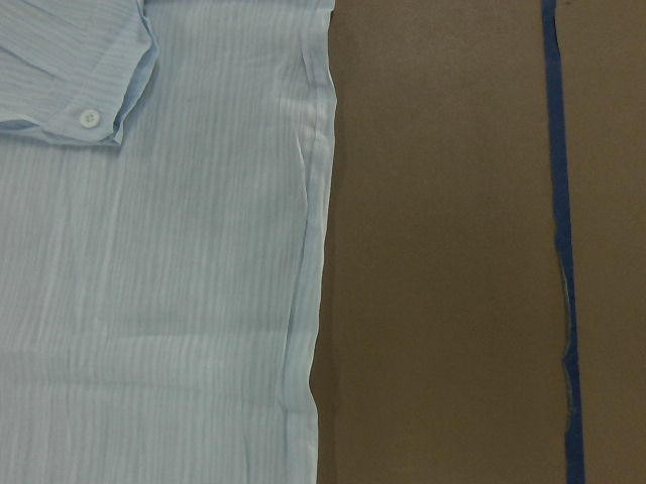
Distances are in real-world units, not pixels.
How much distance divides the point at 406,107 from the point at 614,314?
0.555 ft

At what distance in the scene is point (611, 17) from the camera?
287mm

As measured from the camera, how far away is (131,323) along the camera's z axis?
279 mm

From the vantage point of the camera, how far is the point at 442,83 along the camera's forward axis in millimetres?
289

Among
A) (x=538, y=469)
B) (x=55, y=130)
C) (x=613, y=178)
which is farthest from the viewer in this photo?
(x=55, y=130)

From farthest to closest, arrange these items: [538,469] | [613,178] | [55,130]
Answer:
[55,130] > [613,178] > [538,469]

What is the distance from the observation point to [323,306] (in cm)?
27.4

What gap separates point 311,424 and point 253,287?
3.29 inches

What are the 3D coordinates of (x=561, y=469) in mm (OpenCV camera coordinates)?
(129, 124, 252)

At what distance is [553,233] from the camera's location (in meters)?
0.271

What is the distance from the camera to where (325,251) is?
10.97 inches

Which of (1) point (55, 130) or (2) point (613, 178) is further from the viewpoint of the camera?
(1) point (55, 130)

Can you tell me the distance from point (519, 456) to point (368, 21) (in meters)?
0.273

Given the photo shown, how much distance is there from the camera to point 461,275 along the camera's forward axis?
271mm

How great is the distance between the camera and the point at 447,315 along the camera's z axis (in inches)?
10.55

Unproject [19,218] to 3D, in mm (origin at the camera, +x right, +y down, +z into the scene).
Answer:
(-191, -14, 292)

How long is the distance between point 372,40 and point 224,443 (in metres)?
0.259

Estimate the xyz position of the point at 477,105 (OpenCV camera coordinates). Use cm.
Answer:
(9.4, -8.3, 28.5)

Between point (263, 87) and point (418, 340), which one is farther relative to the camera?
point (263, 87)

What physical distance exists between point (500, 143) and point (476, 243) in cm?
6.3

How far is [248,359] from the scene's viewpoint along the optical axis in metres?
0.270

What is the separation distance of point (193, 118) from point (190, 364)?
0.496 ft
